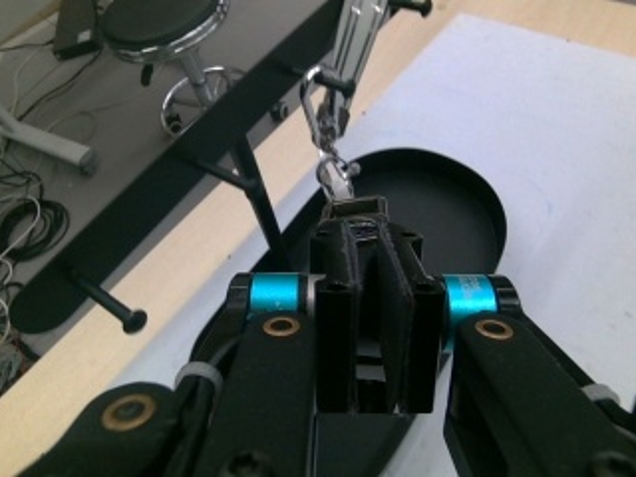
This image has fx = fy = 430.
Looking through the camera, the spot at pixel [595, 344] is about 0.29 metres away.
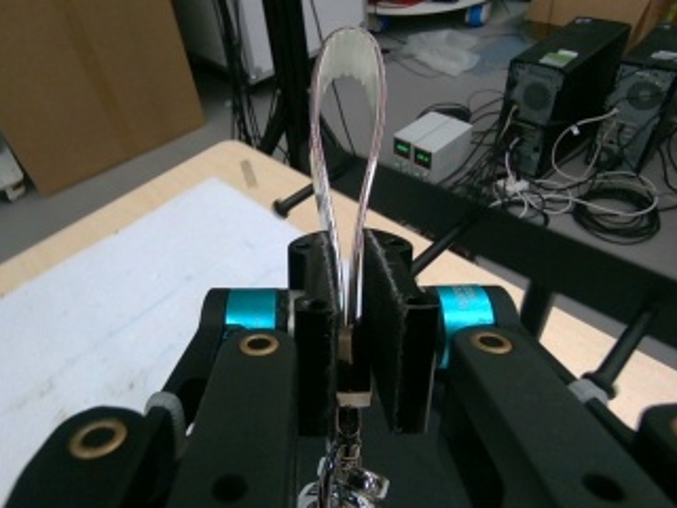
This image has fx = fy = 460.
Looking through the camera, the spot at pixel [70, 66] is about 1.48 metres away.
